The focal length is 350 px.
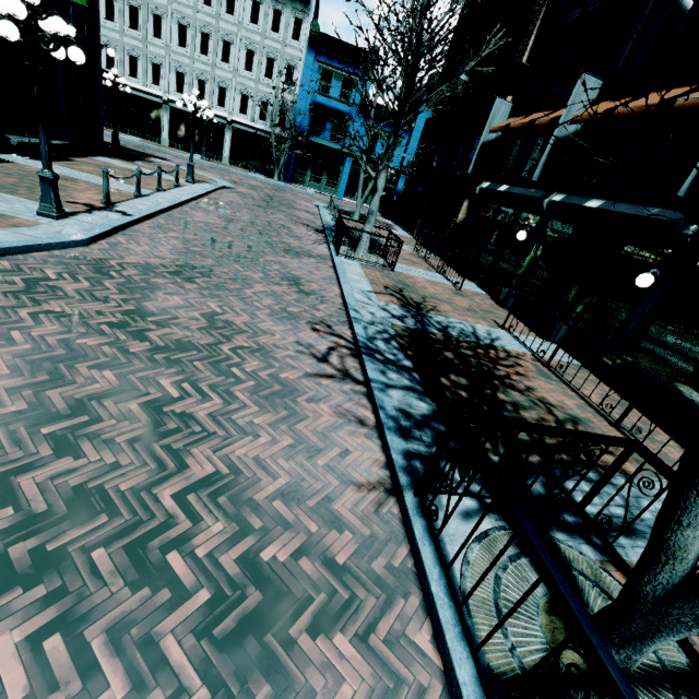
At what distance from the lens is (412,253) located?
16.4 metres

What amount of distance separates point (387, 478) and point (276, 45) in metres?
35.3

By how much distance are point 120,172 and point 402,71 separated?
447 inches

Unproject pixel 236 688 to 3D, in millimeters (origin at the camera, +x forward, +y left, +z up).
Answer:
(1984, 642, -1925)

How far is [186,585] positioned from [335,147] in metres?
34.3

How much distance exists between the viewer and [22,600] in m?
2.06

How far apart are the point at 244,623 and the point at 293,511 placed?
89 centimetres

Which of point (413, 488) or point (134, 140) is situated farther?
point (134, 140)

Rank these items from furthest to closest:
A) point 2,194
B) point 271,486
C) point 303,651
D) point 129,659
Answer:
point 2,194 > point 271,486 > point 303,651 > point 129,659

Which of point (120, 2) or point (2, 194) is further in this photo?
point (120, 2)

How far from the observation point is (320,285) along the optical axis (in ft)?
28.9

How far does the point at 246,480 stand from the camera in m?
3.21

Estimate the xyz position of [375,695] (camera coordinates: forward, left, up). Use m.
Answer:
(2.13, -0.16, -2.11)

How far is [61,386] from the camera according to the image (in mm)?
3574

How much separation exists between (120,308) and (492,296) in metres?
11.6

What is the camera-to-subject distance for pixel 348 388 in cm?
503

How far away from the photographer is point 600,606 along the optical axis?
2.91 metres

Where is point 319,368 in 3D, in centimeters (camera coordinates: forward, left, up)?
(528, 45, -29)

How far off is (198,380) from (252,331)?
1633mm

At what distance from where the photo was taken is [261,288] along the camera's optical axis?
24.5ft

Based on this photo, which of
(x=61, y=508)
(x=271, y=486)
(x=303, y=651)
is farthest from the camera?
(x=271, y=486)

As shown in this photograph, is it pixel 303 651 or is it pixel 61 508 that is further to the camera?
pixel 61 508

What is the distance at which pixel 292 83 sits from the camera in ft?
86.6
